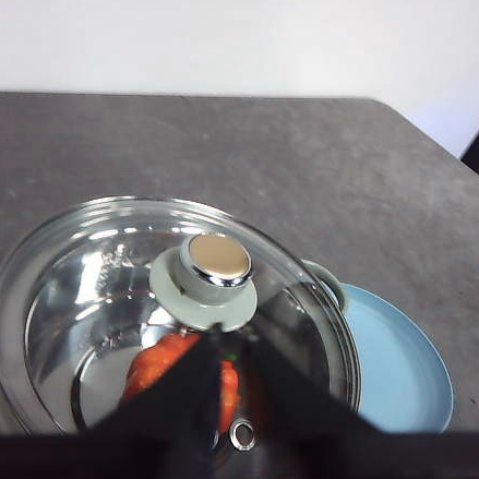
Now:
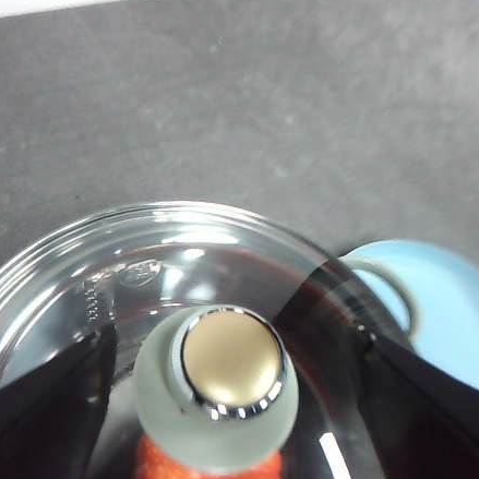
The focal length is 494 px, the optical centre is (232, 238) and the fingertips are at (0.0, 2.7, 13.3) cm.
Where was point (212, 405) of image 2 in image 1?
[205, 276]
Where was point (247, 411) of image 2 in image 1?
[227, 283]
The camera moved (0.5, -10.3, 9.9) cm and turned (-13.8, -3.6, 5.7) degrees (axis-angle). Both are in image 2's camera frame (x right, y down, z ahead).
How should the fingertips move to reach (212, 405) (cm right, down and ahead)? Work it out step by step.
Match in image 1: (205, 276)
Lens distortion: small
With the camera's turn undone = (205, 276) rotated by (13.8, 3.6, -5.7) degrees = (234, 157)
Disparity in y = 157 - 405 = -248 px
Pixels from centre = 157 - 238 = -81 px
Depth = (focal length · move down - pixels from centre · move ahead) / disparity = (494 · (-10.3) - (-81) · 9.9) / (-248) = (-5088.2 - (-801.9)) / (-248) = -4286.3 / (-248) = 17.3 cm
Right of the camera = (x - centre x) · depth / focal length = (212 - 232) · 17.3 / 494 = -0.7 cm
Down from the camera = (y - centre y) · depth / focal length = (405 - 238) · 17.3 / 494 = 5.8 cm
Offset = (right, down, depth) - fingertips = (-0.7, 5.8, 17.3) - (0.0, 2.7, 13.3) = (-0.7, 3.1, 4.0) cm
Between the fingers? no
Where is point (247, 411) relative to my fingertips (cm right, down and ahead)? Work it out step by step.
Match in image 1: (227, 283)
Lens distortion: small
With the camera's turn undone = (227, 283) rotated by (13.8, 3.6, -5.7) degrees = (257, 162)
Disparity in y = 162 - 411 = -249 px
Pixels from centre = 162 - 238 = -76 px
Depth = (focal length · move down - pixels from centre · move ahead) / disparity = (494 · (-10.3) - (-76) · 9.9) / (-249) = (-5088.2 - (-752.4)) / (-249) = -4335.8 / (-249) = 17.4 cm
Right of the camera = (x - centre x) · depth / focal length = (247 - 232) · 17.4 / 494 = 0.5 cm
Down from the camera = (y - centre y) · depth / focal length = (411 - 238) · 17.4 / 494 = 6.1 cm
Offset = (right, down, depth) - fingertips = (0.5, 6.1, 17.4) - (0.0, 2.7, 13.3) = (0.5, 3.4, 4.1) cm
Between the fingers? no
